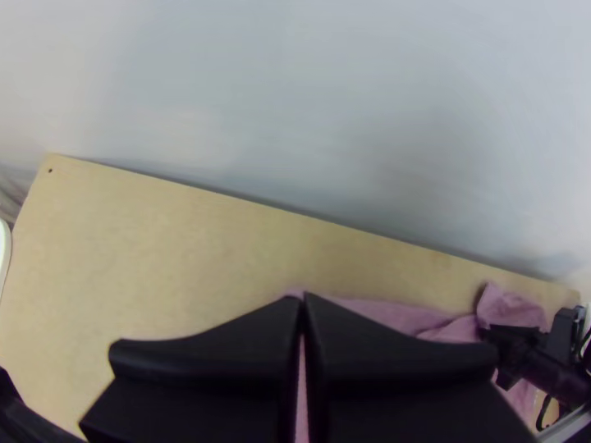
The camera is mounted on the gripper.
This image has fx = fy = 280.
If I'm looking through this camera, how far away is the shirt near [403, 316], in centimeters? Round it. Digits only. 32
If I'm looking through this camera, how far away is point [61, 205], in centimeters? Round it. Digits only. 27
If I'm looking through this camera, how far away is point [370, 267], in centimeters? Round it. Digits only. 34
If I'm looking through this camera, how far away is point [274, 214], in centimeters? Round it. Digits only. 34
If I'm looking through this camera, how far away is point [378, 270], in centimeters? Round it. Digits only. 34
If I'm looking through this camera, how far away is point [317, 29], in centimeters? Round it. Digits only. 16
